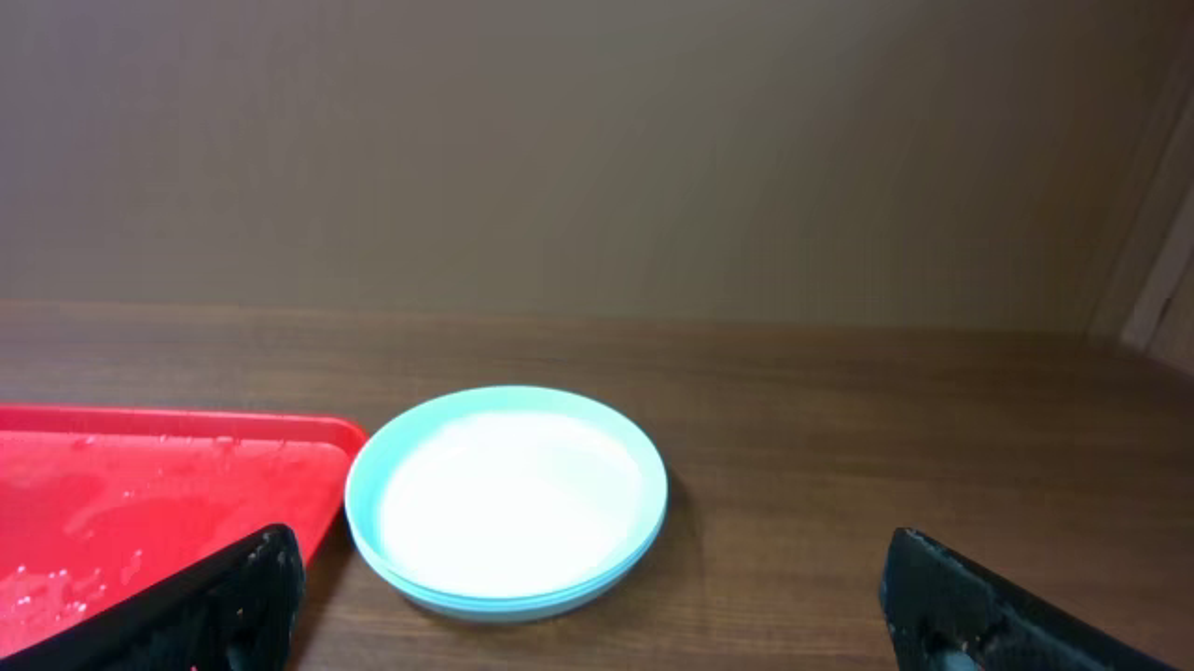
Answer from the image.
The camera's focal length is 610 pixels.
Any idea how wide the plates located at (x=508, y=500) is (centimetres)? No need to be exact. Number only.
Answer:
18
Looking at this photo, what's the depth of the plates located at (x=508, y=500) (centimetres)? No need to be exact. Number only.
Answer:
36
